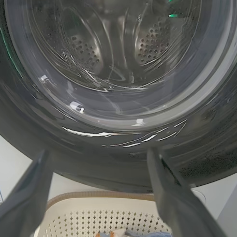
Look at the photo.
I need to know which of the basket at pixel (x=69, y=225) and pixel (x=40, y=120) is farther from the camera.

the basket at pixel (x=69, y=225)

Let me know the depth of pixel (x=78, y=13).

around 13.9 in

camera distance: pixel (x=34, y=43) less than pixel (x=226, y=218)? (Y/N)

Y

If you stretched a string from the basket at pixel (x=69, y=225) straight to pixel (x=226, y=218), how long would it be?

around 15.7 in

